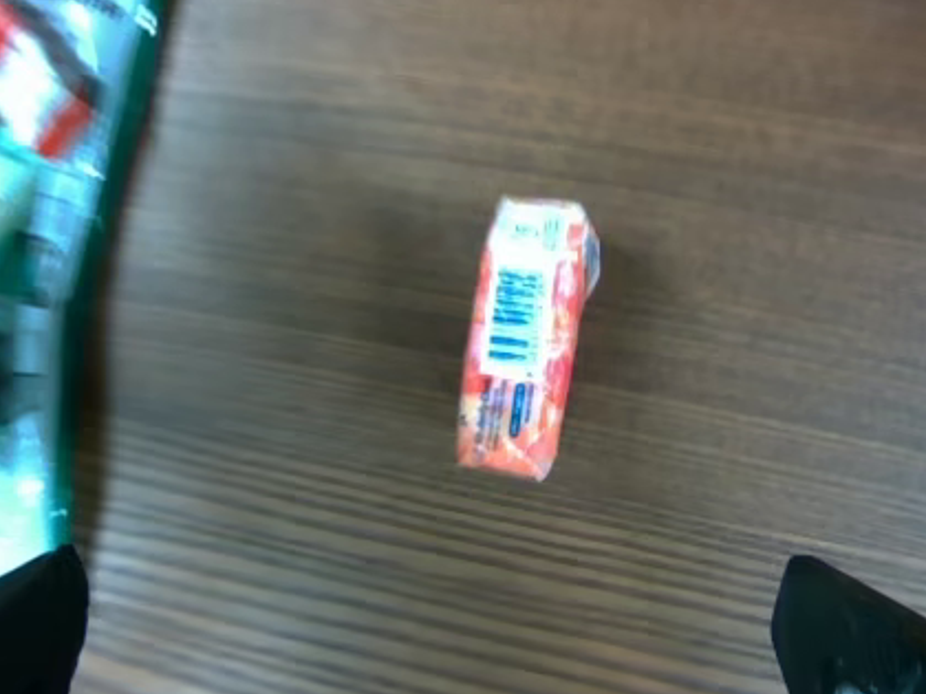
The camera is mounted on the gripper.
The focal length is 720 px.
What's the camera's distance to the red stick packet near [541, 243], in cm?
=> 18.2
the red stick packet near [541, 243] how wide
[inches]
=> 1.1
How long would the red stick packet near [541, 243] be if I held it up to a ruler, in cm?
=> 7.2
